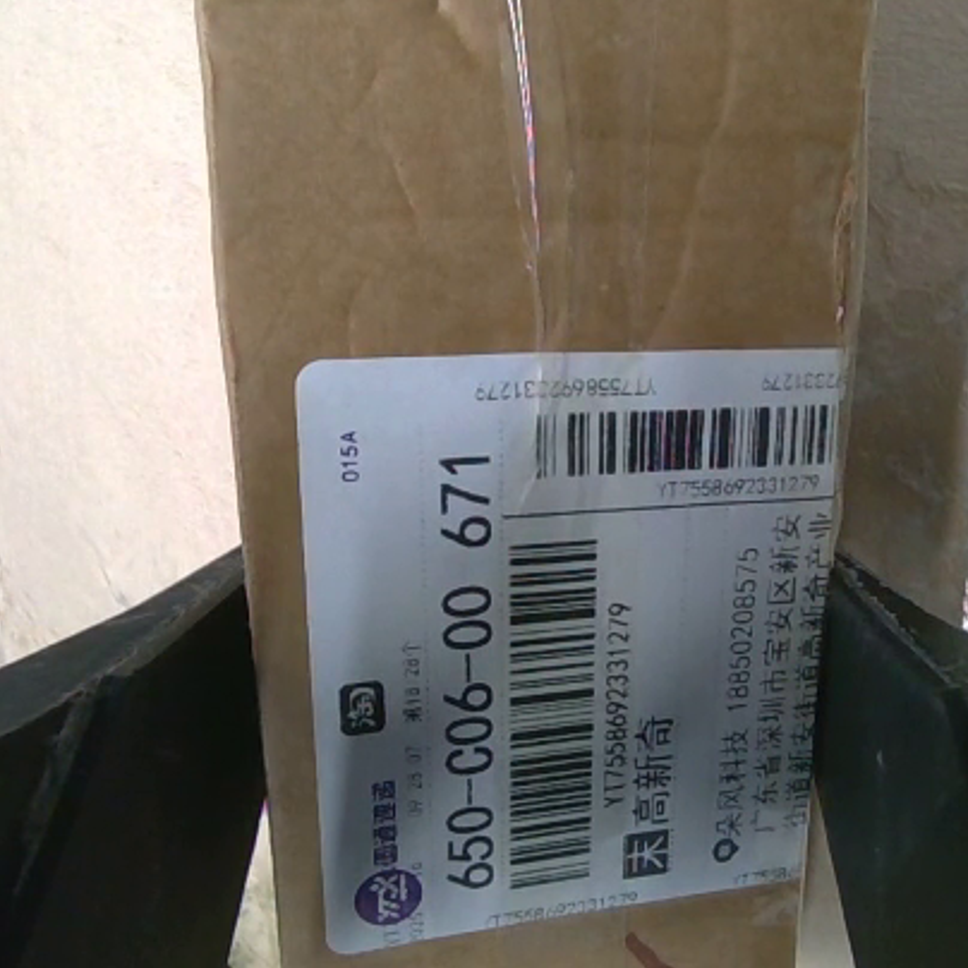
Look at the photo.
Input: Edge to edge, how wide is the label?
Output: Around 61 mm, I'd say.
